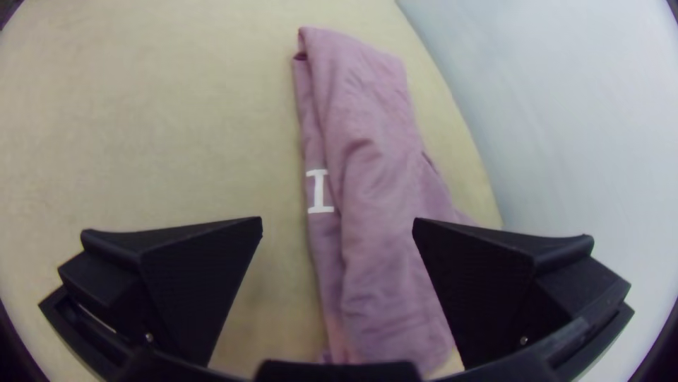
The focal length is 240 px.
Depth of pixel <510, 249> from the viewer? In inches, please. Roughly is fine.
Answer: 2 in
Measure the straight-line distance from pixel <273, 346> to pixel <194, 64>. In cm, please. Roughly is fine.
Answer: 20 cm
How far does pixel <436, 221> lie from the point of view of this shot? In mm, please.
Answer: 88 mm
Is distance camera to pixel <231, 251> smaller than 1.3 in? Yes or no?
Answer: no
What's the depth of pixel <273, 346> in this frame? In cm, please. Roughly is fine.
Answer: 10 cm
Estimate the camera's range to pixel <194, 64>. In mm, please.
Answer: 149 mm
